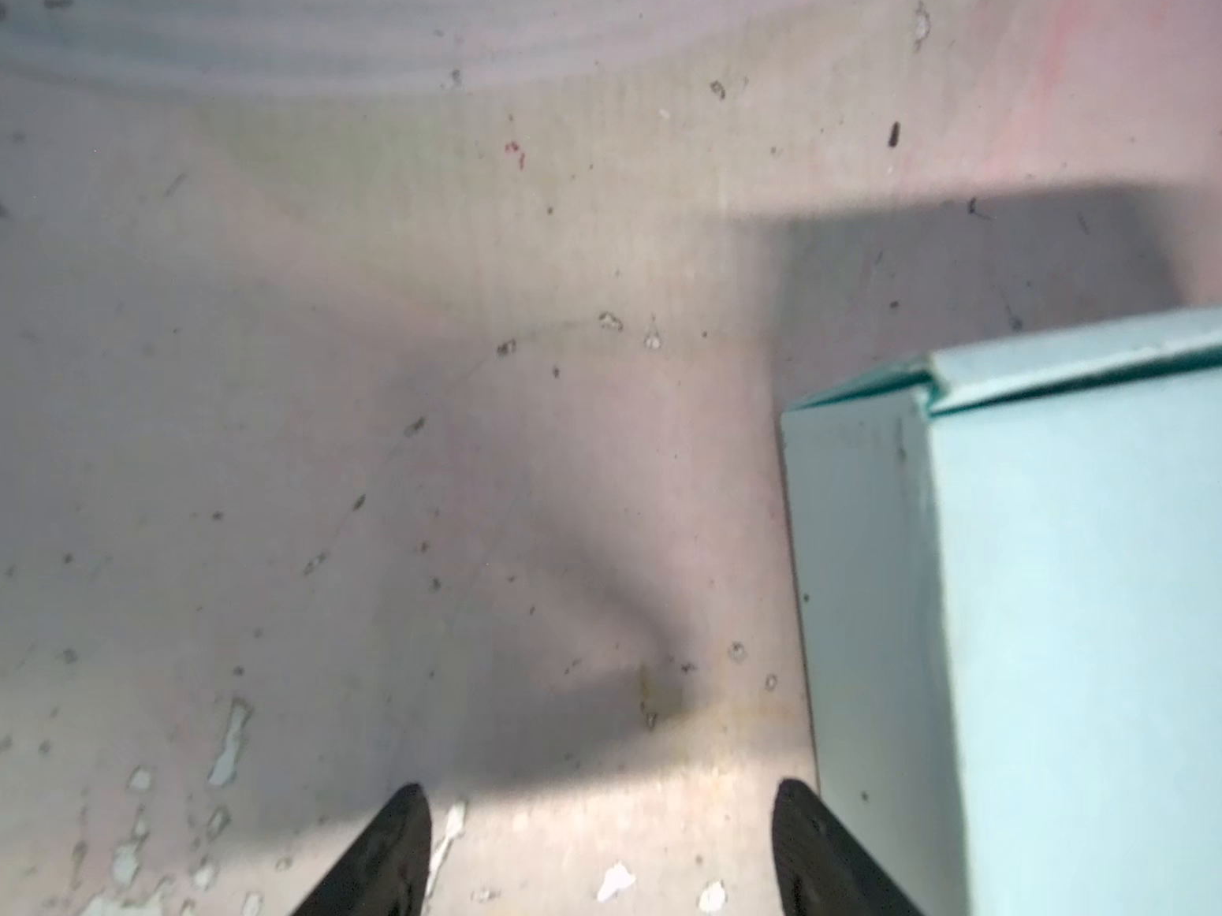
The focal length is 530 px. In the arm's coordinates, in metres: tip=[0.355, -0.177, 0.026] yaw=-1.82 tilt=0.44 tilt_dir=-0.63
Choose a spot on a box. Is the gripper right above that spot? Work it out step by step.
Box: pixel (1083, 512)
Where the gripper would land: (577, 752)
Gap right in the picture: about 0.069 m
Gap up in the picture: about 0.050 m
Picture right, in the arm's axes = (cos(yaw), sin(yaw)) = (cos(-1.82), sin(-1.82)) = (-0.247, -0.969)
Picture up, in the arm's axes = (-sin(yaw), cos(yaw)) = (0.969, -0.247)
Move = gap right * picture right + gap up * picture up = 0.069 * (-0.247, -0.969) + 0.050 * (0.969, -0.247) = (0.031, -0.079) m
Target = tip + move = (0.355, -0.177) + (0.031, -0.079) = (0.386, -0.256) m
Distance to move = sqrt(0.031^2 + (-0.079)^2) = 0.085 m
Lined up (within 0.02 m)? 0.085 >= 0.02, so no
